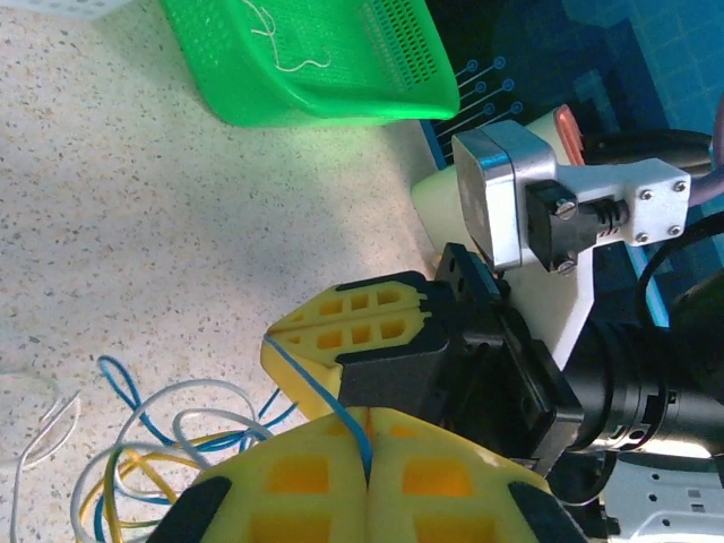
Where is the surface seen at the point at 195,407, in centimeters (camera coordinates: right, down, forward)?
(-10.9, 8.9, 28.6)

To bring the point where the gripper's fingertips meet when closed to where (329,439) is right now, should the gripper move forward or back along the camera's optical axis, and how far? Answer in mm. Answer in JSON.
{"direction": "back", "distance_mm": 18}

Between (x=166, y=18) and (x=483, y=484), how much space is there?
1.384 feet

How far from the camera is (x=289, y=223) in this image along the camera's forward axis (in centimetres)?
40.3

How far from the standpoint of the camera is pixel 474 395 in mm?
164

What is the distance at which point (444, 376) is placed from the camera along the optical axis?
0.161m

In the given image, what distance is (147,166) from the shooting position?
0.310 metres

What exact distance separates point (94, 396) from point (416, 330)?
7.71 inches

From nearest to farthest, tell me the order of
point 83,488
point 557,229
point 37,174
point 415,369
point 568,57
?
1. point 557,229
2. point 415,369
3. point 83,488
4. point 37,174
5. point 568,57

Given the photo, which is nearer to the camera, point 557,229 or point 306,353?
point 557,229

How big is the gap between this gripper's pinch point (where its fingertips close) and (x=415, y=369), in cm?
6.0

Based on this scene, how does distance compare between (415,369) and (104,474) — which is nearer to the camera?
(415,369)

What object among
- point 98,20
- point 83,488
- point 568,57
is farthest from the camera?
point 568,57

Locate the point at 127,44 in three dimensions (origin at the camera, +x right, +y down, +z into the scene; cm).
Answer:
(-17.6, -16.9, 32.6)

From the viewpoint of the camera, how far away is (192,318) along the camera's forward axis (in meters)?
0.303

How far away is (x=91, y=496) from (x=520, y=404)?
221 millimetres

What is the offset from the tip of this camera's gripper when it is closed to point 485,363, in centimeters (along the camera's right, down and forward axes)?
(4.4, -0.1, 6.6)

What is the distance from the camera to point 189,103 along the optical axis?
1.165 feet

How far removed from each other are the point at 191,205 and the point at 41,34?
0.138 m

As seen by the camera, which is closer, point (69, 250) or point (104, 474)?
point (104, 474)

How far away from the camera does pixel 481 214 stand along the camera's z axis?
14.0 centimetres

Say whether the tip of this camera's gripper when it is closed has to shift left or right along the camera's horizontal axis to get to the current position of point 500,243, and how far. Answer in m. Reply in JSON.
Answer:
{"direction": "right", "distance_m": 0.042}

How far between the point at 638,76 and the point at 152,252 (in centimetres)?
62.9

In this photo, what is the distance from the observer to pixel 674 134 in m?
0.492

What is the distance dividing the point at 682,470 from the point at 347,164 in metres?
0.402

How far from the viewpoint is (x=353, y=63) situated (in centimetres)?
56.6

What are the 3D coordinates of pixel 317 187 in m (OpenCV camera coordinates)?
(-0.045, -0.085, 0.448)
